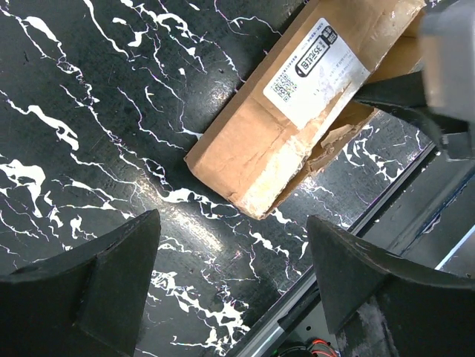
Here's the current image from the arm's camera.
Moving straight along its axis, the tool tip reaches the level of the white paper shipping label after 137 millimetres.
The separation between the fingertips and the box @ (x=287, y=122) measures 115 millimetres.
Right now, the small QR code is 128 millimetres from the gripper tips.
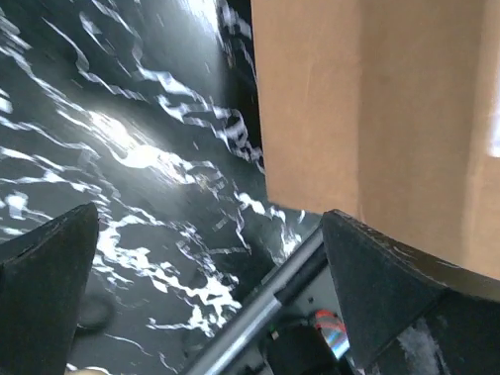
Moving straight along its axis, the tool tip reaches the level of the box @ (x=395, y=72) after 76 millimetres.
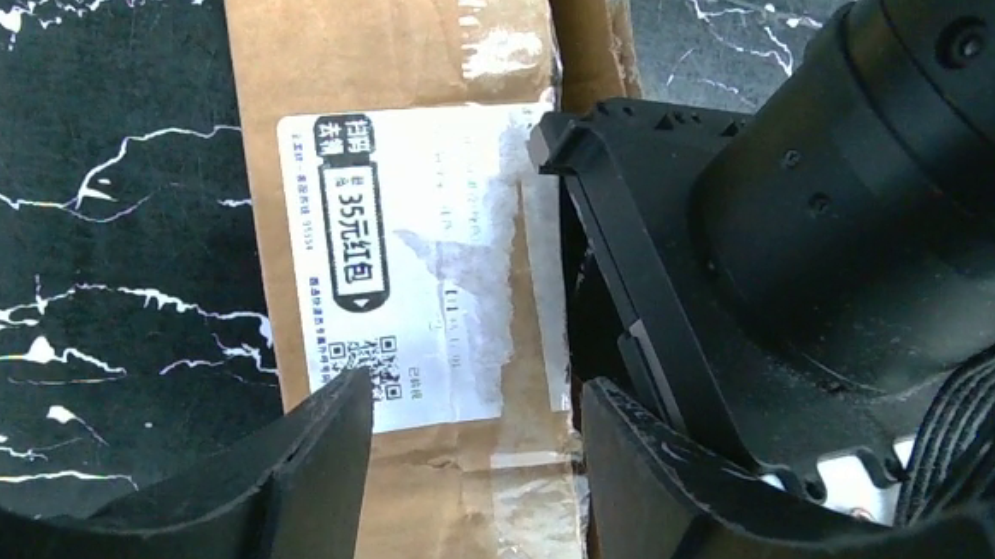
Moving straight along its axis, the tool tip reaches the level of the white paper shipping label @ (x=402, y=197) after 35 millimetres.
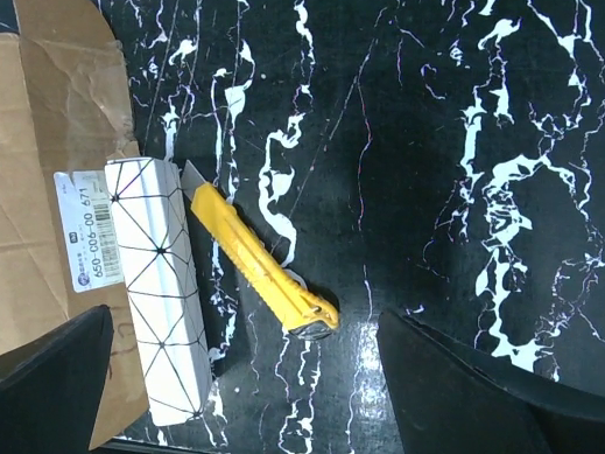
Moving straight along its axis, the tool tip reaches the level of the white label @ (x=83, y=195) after 136 millimetres.
